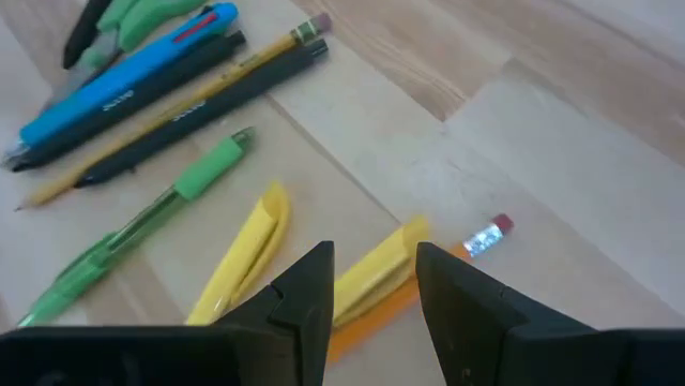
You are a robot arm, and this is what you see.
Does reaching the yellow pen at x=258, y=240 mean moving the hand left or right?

left

